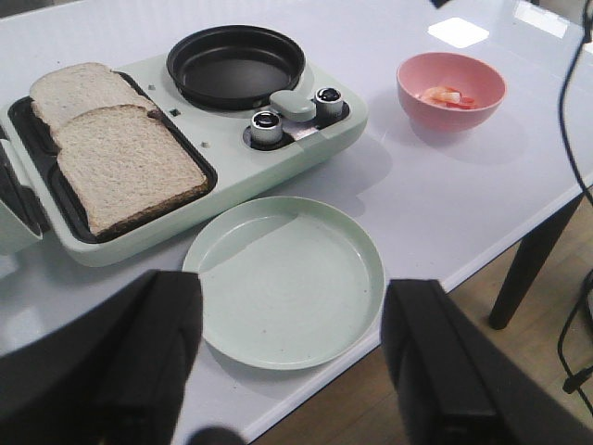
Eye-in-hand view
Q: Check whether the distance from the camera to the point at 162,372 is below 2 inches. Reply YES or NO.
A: NO
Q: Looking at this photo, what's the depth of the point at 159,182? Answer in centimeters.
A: About 41.6 centimeters from the camera.
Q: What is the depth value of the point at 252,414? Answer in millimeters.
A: I'd say 352 millimeters.
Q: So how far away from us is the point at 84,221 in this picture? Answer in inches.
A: Its depth is about 15.8 inches.
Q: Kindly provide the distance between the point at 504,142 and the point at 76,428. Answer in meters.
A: I'd say 0.600 meters.
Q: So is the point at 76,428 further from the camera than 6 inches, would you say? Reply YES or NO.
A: NO
